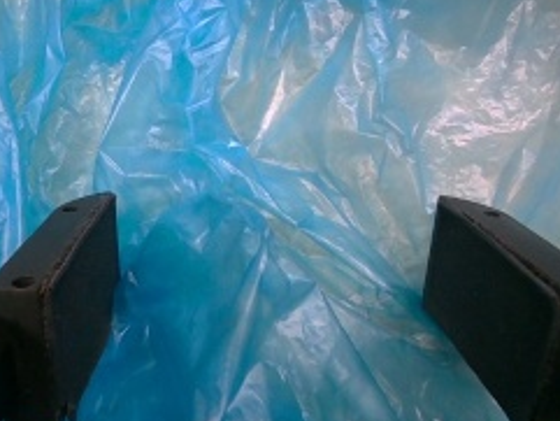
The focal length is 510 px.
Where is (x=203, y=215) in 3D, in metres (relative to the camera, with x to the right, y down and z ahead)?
(-0.019, 0.001, 0.121)

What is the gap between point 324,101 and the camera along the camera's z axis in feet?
0.437

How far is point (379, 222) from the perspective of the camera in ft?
0.400

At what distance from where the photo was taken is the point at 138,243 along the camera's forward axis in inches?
4.10

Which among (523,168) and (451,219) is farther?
(523,168)

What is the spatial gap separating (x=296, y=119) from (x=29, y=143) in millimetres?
67

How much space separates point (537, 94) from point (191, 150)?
0.092 metres

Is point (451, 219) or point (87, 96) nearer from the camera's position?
point (451, 219)

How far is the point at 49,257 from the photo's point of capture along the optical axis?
0.072m

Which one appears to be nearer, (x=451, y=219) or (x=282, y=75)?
(x=451, y=219)

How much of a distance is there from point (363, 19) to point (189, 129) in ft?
0.206

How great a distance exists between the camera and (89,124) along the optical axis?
0.124m

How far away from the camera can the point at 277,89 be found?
0.133 metres

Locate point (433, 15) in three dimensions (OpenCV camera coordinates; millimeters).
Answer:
(45, -58, 153)

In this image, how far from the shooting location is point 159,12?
0.143 metres

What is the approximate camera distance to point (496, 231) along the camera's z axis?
0.269 feet

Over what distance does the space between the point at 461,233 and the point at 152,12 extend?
0.107 metres

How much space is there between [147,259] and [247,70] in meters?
0.060

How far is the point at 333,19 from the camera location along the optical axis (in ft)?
0.481

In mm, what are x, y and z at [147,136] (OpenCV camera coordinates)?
(-33, -19, 124)
